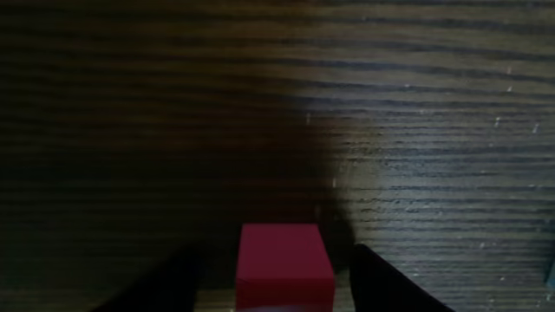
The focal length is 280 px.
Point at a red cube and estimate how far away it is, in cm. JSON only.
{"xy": [284, 280], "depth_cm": 7.1}
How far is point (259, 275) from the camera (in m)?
0.072
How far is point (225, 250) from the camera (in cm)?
9.9
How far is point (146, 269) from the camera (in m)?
0.100
